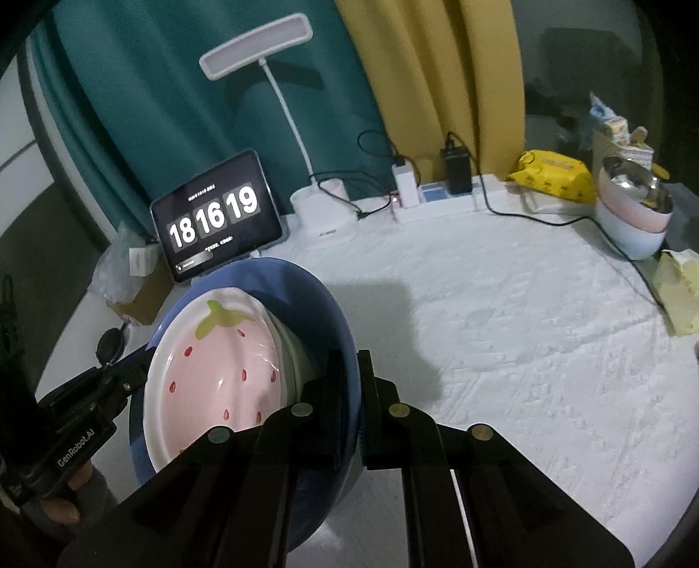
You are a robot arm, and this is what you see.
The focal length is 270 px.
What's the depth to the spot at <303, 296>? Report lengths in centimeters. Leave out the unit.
14

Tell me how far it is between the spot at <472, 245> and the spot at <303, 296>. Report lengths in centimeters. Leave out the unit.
27

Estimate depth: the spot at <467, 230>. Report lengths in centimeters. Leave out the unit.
34

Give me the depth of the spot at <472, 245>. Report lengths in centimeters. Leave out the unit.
32

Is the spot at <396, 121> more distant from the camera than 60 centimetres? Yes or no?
No.

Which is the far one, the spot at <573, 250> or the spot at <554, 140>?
spot at <554, 140>

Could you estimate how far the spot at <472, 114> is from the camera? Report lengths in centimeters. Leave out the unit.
33

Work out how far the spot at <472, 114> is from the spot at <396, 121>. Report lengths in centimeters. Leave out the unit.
12

